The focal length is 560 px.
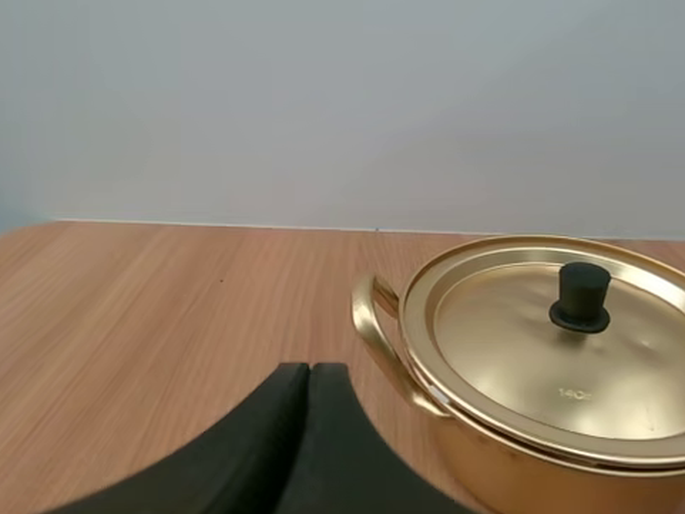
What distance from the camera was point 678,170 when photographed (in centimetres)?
44.9

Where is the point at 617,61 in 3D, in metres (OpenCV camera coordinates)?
(0.212, -0.151, 0.411)

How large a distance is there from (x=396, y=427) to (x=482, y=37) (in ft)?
0.962

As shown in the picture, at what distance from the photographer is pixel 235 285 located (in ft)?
1.403

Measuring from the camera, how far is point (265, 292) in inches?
16.49

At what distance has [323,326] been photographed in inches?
15.04

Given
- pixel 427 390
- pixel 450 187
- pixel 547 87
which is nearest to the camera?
pixel 427 390

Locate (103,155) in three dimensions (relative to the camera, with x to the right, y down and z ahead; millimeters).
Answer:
(-210, -89, 497)

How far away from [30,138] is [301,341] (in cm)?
31.9

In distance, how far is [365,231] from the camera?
19.78 inches

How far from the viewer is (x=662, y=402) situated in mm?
219

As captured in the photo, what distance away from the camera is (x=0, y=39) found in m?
0.453

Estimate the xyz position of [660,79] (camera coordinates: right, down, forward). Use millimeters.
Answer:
(248, -139, 413)

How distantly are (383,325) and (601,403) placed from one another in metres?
0.180

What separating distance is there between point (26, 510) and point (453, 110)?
379 mm

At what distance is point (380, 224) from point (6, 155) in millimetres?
341

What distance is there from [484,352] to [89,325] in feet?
0.902

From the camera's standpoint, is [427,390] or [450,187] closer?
[427,390]

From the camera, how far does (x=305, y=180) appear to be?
0.489 metres

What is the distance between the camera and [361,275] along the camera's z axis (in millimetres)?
437

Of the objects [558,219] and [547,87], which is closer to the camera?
[547,87]

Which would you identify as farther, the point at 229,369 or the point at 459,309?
the point at 229,369

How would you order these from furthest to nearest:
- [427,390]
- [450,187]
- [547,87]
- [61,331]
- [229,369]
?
[450,187], [547,87], [61,331], [229,369], [427,390]
